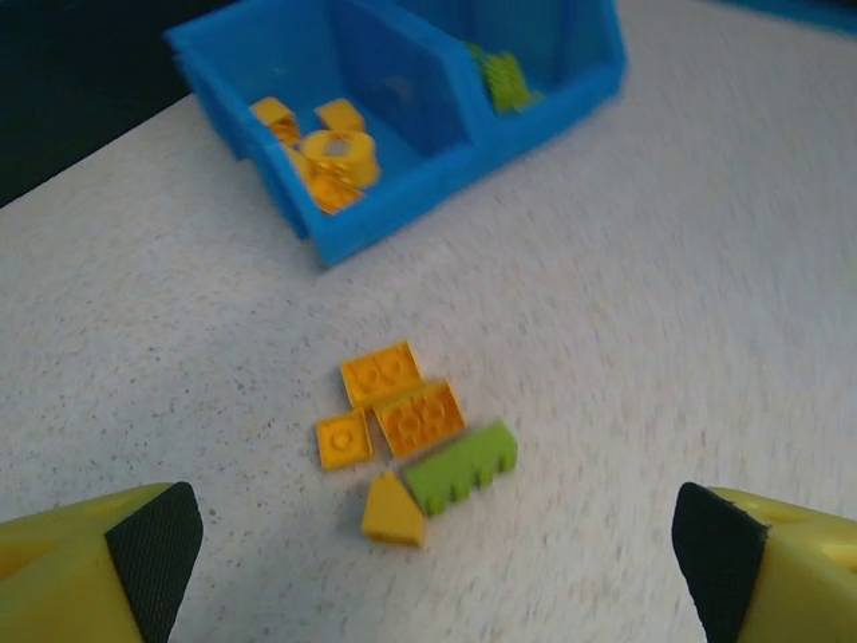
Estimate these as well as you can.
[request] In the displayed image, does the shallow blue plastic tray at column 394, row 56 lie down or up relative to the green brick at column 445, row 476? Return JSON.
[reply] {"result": "up"}
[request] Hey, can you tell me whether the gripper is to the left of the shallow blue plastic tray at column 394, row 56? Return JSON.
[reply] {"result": false}
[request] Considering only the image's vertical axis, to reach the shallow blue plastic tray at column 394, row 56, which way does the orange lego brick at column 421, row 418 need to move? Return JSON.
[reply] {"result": "up"}
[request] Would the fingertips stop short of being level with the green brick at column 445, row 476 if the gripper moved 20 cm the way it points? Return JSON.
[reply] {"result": false}
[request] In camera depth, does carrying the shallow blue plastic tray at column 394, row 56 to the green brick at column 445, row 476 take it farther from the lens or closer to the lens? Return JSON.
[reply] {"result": "closer"}
